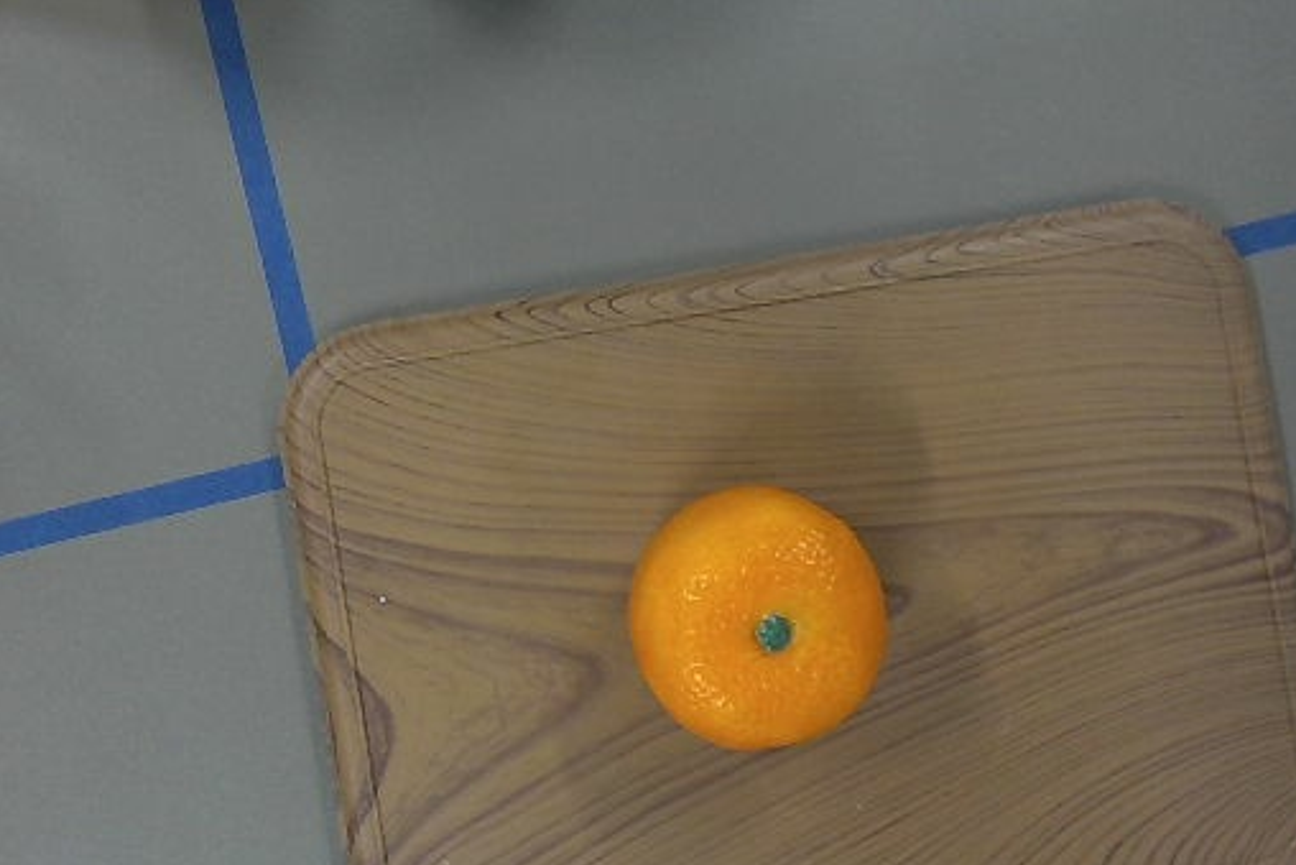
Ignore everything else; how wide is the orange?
about 0.067 m
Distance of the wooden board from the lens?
about 0.360 m
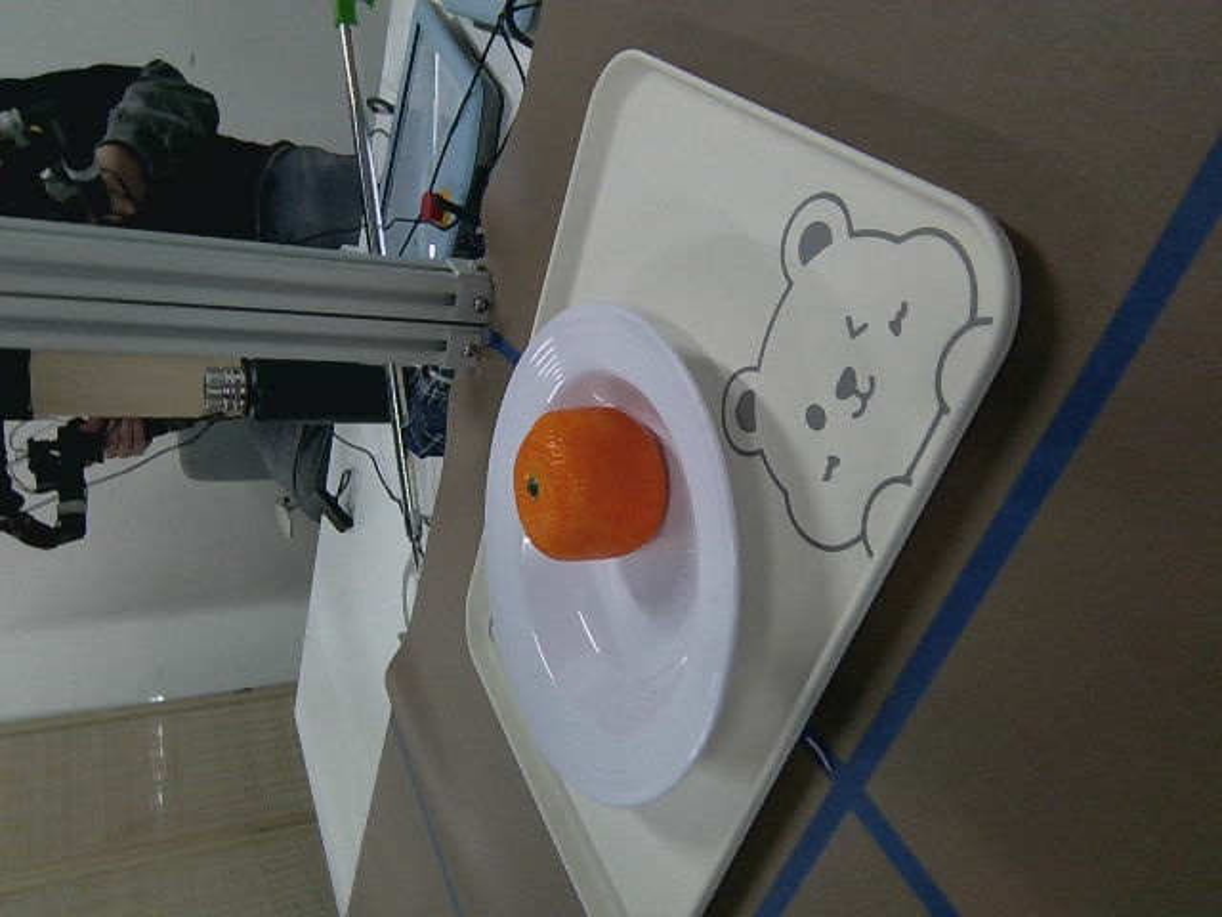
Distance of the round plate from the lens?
about 0.443 m
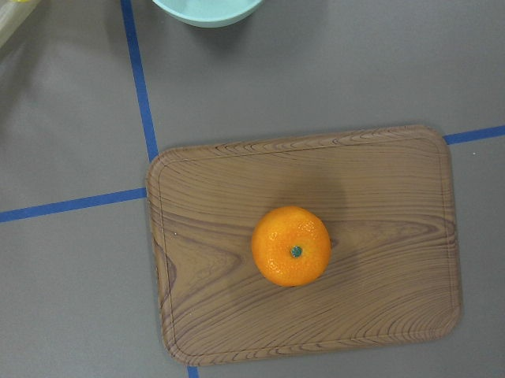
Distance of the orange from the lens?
about 0.305 m
